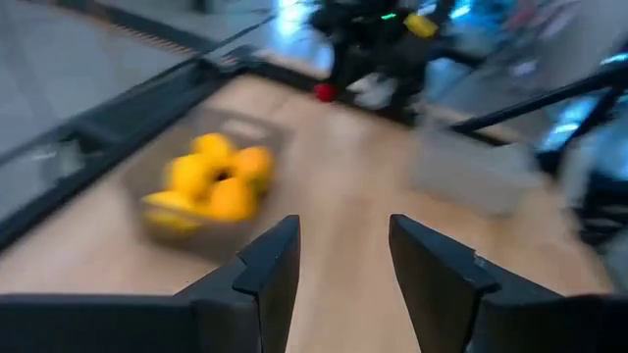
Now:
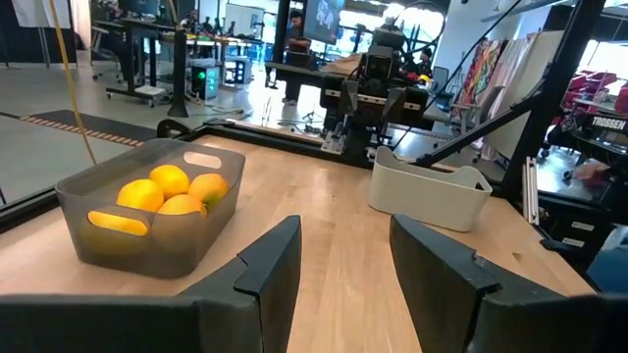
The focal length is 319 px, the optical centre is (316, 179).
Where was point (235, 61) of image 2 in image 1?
out of view
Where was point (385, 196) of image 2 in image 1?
[425, 173]
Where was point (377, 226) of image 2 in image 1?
[412, 207]
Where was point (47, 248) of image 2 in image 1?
[110, 222]
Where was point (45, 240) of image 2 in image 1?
[107, 213]
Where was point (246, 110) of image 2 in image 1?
[272, 9]
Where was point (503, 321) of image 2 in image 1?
on the gripper
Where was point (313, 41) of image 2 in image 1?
out of view
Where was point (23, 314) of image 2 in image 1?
on the gripper
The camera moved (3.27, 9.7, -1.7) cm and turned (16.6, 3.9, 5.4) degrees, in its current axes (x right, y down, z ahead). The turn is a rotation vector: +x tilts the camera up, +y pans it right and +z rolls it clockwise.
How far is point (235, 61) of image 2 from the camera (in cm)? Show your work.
In image 1: out of view, so can't triangulate
Estimated depth ≈ 469.4 cm
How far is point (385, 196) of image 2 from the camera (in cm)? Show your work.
In image 1: (425, 173)
Lens distortion: small
Without the rotation = (425, 173) rotated by (-16.6, -3.9, -5.4) degrees = (408, 257)
Disparity in y = 257 − 196 = 61 px
Pixels from centre = 257 − 179 = 78 px
Depth = (focal length × move down − pixels from centre × move ahead) / disparity = (319 × 9.7 − 78 × (-1.7)) / 61 = (3094.3 − (-132.6)) / 61 = 3226.9 / 61 = 52.9 cm
